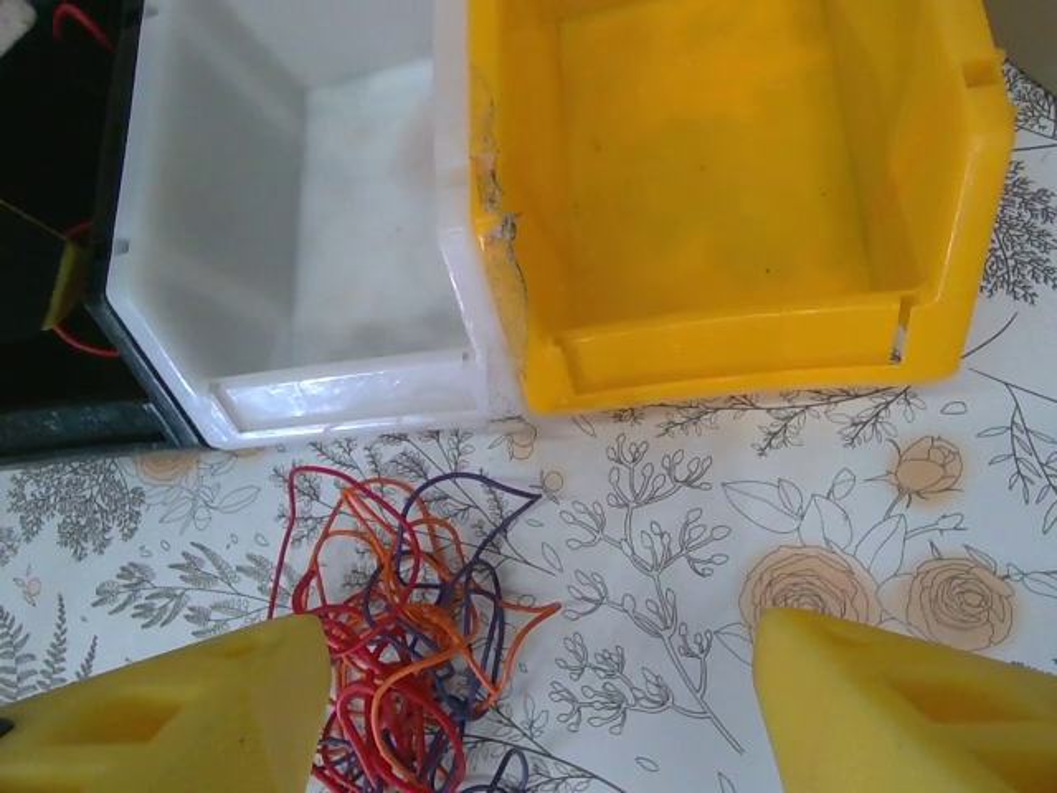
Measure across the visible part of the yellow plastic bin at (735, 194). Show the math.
Physical size ≈ 12.4 cm
Edges: (474, 206), (996, 206)
Size in pixels = 996 - 474 = 522 px
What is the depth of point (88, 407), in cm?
23.8
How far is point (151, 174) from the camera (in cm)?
21.1
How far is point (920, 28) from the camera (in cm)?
15.5
